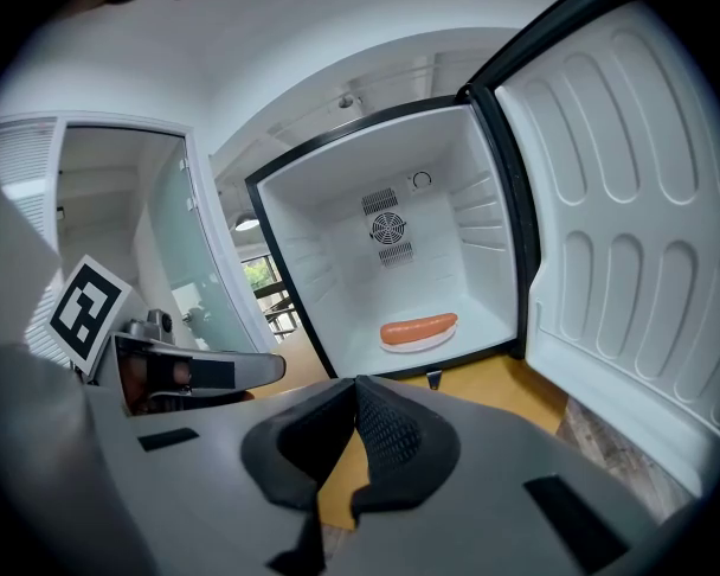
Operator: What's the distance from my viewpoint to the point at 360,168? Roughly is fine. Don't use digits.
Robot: thirty-two centimetres
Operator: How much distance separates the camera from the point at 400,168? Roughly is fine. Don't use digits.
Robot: thirty-seven centimetres
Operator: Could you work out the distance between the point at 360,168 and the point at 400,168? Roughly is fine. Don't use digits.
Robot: twelve centimetres
